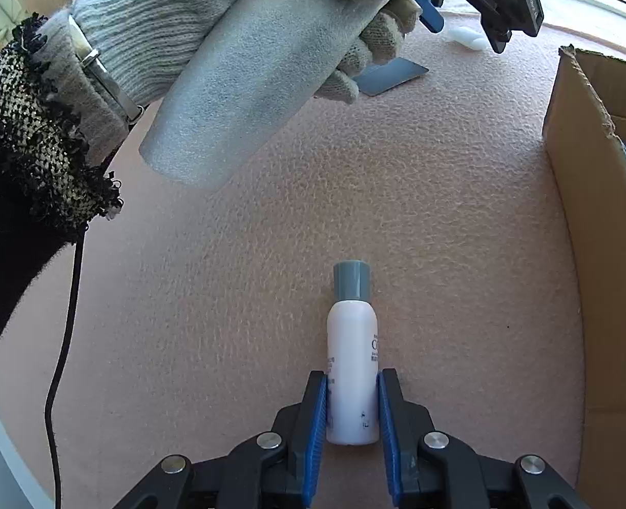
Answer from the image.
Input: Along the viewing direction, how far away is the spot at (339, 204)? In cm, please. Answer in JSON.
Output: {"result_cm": 15.9}
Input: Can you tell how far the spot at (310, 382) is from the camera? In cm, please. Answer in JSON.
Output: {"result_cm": 10.5}
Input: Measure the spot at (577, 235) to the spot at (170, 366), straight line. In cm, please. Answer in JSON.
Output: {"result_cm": 21.5}
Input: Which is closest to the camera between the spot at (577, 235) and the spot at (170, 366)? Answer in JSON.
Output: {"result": "spot at (577, 235)"}
